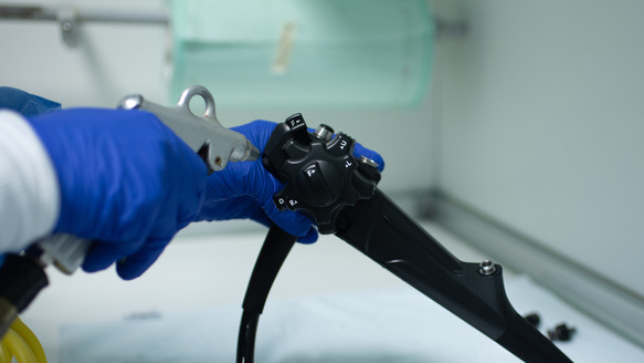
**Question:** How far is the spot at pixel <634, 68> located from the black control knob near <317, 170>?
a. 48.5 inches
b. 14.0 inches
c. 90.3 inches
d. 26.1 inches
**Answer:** b. 14.0 inches

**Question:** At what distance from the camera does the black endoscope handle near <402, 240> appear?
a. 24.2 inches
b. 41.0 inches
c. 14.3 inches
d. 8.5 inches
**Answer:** a. 24.2 inches

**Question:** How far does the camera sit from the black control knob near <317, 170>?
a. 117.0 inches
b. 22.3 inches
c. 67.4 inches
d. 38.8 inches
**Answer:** b. 22.3 inches

